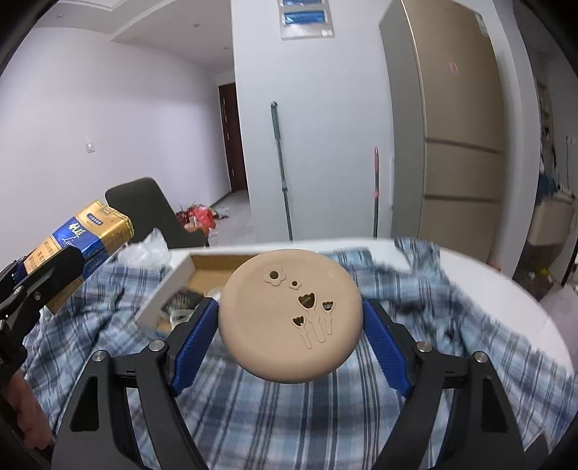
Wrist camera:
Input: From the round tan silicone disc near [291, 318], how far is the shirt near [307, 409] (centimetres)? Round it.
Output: 14
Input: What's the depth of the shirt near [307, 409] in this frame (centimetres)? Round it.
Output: 17
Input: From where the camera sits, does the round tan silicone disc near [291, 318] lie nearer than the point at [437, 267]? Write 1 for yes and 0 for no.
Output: 1
